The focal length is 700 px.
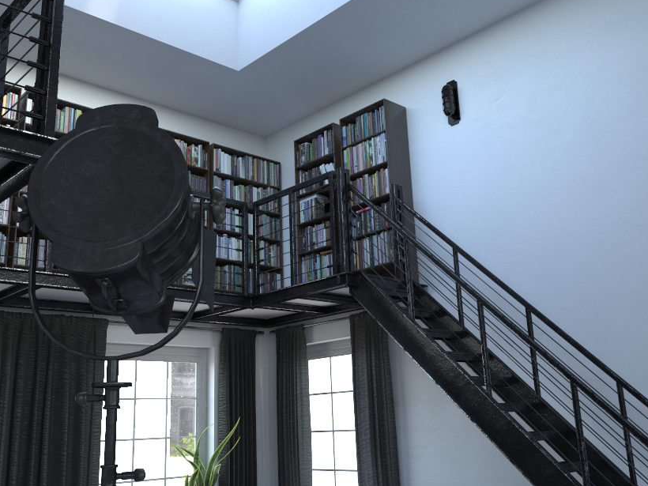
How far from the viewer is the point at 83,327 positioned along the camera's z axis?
574 centimetres

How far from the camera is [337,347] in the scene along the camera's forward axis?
21.7ft

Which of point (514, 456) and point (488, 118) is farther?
point (488, 118)

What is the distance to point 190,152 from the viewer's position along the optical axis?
6.66 m

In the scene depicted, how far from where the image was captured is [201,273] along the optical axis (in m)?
1.37

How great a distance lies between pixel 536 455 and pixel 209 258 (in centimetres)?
293

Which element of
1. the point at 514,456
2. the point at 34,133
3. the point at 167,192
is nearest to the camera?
the point at 167,192

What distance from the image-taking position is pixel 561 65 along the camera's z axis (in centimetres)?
513

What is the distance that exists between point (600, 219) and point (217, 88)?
3.63 m

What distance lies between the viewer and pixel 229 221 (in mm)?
6810

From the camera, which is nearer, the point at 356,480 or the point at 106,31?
the point at 106,31

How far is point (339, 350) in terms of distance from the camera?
21.5ft

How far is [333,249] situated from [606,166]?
202 cm

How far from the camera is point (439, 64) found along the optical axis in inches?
236

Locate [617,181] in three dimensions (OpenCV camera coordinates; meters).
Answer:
(1.98, -0.42, 4.70)

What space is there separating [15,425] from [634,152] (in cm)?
480

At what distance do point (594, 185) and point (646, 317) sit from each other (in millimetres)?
962

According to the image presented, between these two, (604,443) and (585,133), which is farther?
(585,133)

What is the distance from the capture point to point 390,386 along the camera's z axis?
583cm

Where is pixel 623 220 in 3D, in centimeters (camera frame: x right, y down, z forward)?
(199, -15, 463)

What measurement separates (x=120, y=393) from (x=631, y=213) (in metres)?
4.35

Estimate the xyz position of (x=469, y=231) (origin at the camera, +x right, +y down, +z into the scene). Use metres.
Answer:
(1.15, -0.09, 5.53)

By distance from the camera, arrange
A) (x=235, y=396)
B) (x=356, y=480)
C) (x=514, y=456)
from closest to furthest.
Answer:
(x=514, y=456), (x=356, y=480), (x=235, y=396)
